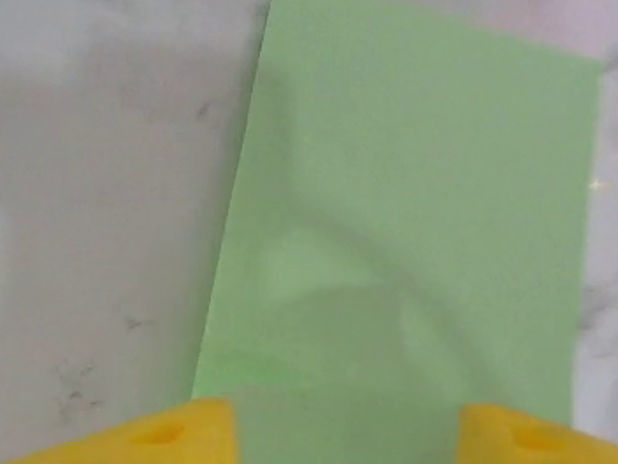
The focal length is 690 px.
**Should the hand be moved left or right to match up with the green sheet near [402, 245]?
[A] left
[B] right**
[B]

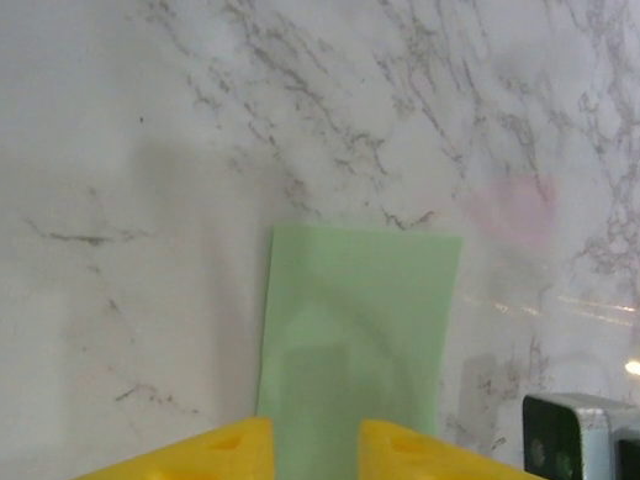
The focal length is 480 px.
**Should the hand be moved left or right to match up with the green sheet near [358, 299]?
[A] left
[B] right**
[B]

